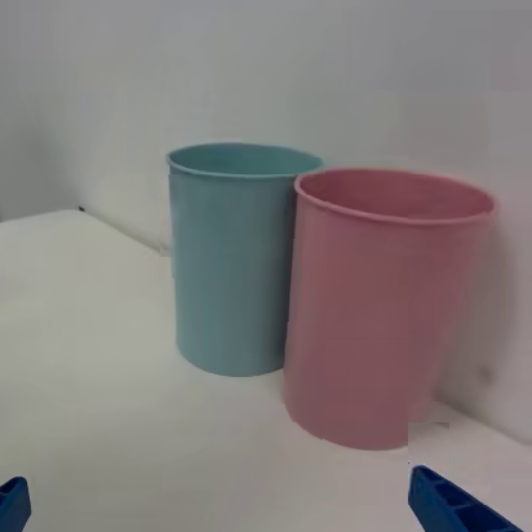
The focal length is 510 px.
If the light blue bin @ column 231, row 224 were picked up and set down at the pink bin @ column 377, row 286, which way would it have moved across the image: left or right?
right

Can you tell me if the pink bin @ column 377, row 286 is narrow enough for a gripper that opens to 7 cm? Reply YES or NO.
NO

